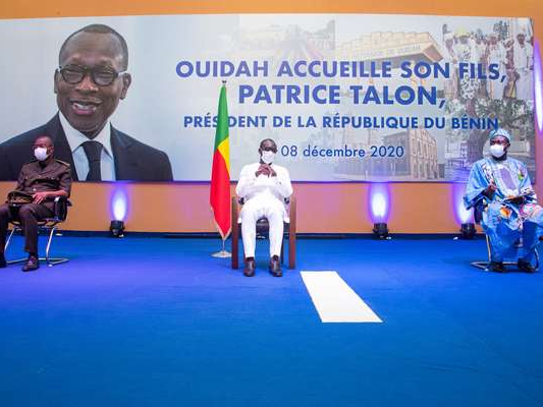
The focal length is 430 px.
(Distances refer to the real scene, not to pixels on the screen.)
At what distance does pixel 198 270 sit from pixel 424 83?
4573 mm

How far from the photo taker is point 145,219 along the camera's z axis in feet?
21.1

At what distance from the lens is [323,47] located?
20.9 feet

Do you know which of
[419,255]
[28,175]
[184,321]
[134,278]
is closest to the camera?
[184,321]

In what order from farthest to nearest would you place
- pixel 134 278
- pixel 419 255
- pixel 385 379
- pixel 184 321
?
pixel 419 255, pixel 134 278, pixel 184 321, pixel 385 379

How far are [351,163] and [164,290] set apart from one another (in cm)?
414

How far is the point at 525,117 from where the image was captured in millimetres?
6377

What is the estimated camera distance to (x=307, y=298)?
2.60m

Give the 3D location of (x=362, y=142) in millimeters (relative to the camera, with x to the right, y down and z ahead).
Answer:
(1329, -889, 6298)

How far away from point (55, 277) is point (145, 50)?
4.26 m

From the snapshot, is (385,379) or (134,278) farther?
(134,278)

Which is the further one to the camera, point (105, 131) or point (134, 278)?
point (105, 131)

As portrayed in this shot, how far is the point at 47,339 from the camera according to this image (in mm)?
1785

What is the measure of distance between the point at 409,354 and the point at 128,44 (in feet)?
20.3

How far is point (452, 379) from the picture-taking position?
141 cm

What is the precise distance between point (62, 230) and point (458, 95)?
6.22 metres

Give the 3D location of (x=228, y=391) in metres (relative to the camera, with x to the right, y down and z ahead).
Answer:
(-0.13, 0.57, 1.31)

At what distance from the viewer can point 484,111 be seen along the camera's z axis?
20.8 ft

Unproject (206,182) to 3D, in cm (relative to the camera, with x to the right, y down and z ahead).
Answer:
(-97, -31, 638)

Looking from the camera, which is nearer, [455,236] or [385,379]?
[385,379]

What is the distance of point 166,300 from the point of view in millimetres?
2525

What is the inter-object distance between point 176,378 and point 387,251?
3906 mm

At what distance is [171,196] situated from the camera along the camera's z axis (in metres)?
6.42
